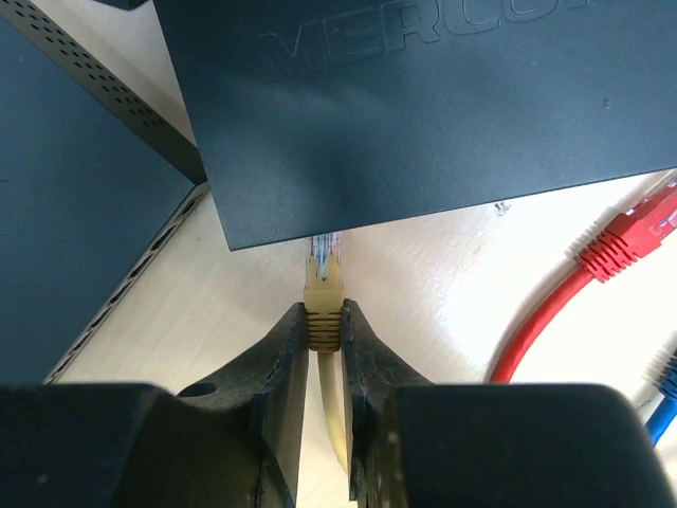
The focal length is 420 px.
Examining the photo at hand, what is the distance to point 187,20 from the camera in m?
0.102

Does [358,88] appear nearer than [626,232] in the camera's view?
Yes

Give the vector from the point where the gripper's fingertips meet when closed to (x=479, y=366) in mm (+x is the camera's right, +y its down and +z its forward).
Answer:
(60, 24, 15)

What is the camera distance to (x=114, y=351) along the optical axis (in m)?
0.173

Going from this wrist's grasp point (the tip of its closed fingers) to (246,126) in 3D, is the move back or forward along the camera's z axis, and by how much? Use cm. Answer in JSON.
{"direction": "back", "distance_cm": 3.8}

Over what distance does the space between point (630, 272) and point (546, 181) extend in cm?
6.4

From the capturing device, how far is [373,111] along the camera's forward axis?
0.109 metres

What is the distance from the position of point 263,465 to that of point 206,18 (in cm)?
10.1

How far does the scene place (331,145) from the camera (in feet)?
0.367

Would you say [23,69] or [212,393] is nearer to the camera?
[212,393]

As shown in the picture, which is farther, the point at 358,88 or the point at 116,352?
the point at 116,352

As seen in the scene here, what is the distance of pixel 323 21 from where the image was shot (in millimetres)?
102

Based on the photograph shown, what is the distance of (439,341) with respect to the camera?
161 mm

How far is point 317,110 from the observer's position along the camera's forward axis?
109 mm

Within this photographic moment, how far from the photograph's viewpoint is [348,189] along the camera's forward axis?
0.380ft

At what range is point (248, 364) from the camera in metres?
0.090

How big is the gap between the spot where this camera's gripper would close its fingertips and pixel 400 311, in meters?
0.029

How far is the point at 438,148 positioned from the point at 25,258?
0.133m

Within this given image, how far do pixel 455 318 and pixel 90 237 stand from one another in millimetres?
128

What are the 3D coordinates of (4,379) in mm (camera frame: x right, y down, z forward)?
(-123, 45, 152)

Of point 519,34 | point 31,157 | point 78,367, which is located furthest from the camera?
point 78,367

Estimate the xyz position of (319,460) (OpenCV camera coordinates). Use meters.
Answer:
(-0.009, 0.091, 0.186)

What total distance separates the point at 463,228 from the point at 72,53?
0.446 feet

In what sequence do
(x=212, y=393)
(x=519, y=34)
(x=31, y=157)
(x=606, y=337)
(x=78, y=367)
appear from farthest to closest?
(x=78, y=367), (x=606, y=337), (x=31, y=157), (x=519, y=34), (x=212, y=393)

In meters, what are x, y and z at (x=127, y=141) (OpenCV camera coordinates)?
(-0.061, -0.033, 0.119)

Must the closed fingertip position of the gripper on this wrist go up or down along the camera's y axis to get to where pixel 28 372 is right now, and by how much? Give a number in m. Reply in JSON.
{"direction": "down", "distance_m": 0.022}
